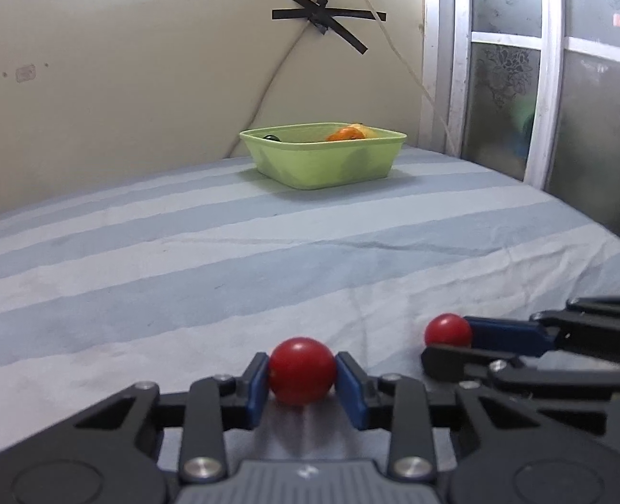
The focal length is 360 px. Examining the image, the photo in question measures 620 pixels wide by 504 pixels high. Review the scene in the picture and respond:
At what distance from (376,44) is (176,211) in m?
0.521

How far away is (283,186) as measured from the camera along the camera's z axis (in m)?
0.395

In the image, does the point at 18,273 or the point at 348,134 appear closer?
the point at 18,273

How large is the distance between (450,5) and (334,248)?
2.152 feet

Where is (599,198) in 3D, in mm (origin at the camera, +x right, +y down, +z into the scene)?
(448, -94, 413)

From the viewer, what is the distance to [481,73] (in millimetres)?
590

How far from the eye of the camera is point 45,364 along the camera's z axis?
15.2 centimetres

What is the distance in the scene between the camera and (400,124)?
70.8 cm

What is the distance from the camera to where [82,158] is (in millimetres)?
467

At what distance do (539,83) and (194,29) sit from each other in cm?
54.9

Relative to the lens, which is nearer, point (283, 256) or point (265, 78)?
point (283, 256)

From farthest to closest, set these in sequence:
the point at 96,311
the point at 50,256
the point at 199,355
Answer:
the point at 50,256 → the point at 96,311 → the point at 199,355

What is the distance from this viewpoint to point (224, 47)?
0.495 m

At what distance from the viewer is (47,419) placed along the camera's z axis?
122 mm

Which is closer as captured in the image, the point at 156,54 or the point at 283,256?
the point at 283,256

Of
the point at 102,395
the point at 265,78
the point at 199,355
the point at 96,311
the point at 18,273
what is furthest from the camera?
the point at 265,78

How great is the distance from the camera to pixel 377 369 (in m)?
0.167

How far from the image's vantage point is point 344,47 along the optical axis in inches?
22.79

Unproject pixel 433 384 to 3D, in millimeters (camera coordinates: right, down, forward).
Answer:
(60, 64, 157)

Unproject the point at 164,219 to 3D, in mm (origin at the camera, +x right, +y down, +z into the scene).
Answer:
(-139, -33, 319)

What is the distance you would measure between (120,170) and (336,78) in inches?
16.16

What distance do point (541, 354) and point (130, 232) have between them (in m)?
0.322

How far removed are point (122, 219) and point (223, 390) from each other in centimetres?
29.1
